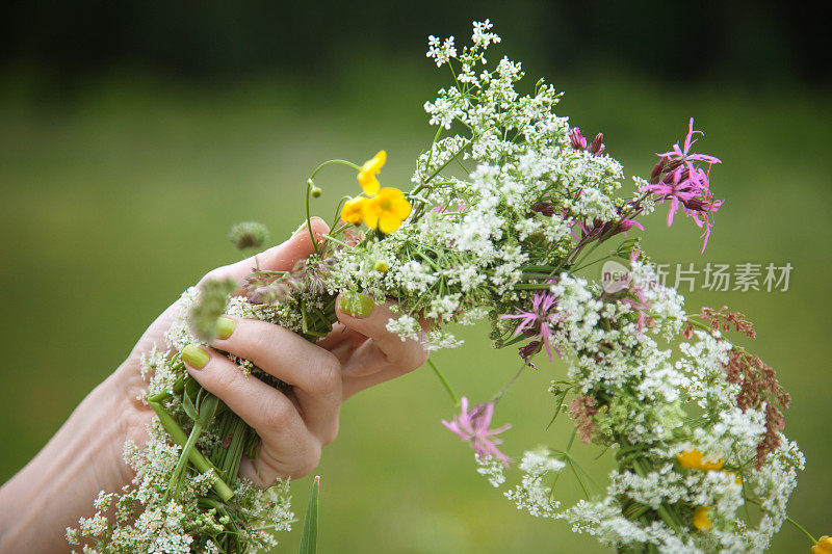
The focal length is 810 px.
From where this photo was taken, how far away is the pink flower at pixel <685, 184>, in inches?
13.1 in

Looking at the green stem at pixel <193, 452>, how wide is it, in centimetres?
0.4 cm

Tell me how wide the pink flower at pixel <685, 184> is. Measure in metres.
0.035 m

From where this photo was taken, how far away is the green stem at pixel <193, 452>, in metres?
0.372 m

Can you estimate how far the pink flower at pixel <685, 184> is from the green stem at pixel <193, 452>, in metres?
0.247 m

